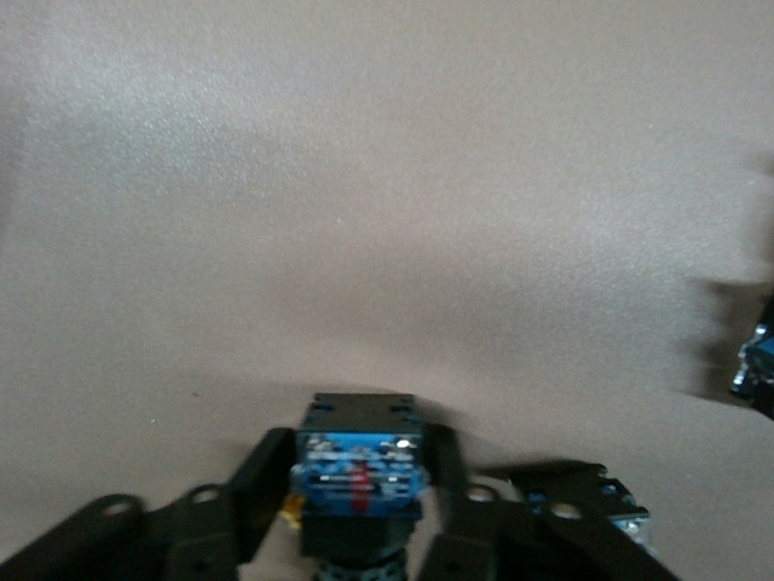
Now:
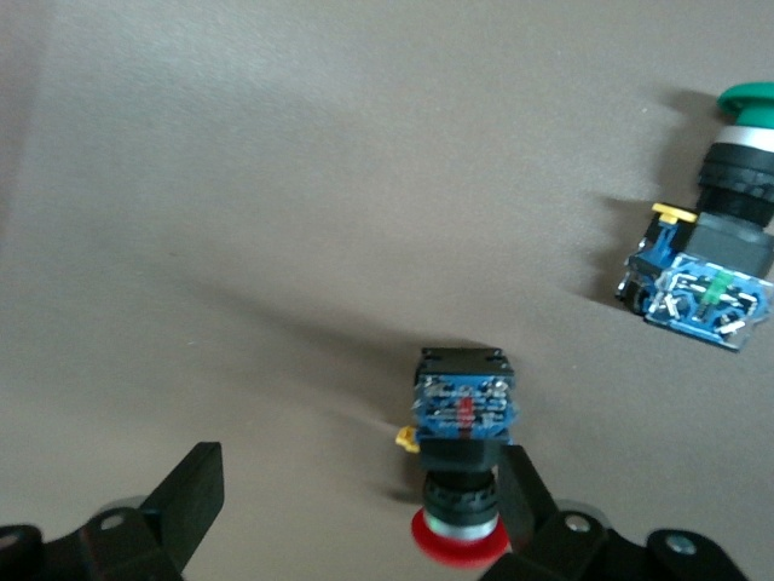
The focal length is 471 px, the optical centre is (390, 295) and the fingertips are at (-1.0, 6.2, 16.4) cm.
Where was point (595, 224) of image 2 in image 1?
[701, 313]
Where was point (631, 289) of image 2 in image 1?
[752, 385]
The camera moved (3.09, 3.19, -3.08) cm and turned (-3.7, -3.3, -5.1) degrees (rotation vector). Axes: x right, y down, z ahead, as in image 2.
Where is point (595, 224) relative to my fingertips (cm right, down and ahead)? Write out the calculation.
Same point in image 1: (701, 313)
Lens distortion: small
Corrected for the turn = (701, 313) rotated by (3.7, 3.3, 5.1) degrees = (739, 313)
Disparity in x = 739 - 595 = 144 px
Pixels from centre = 739 - 390 = 349 px
Depth = (focal length * move right - pixels from centre * move ahead) / disparity = (471 * 3.09 - 349 * (-3.08)) / 144 = (1455.39 - (-1074.92)) / 144 = 2530.31 / 144 = 17.6 cm
Right of the camera = (x - centre x) * depth / focal length = (595 - 390) * 17.6 / 471 = 7.7 cm
Down from the camera = (y - centre y) * depth / focal length = (224 - 295) * 17.6 / 471 = -2.7 cm
Offset = (right, down, depth) - fingertips = (7.7, -2.7, 17.6) - (-1.0, 6.2, 16.4) = (8.7, -8.9, 1.2) cm
Would closing now pinch that exact spot? no
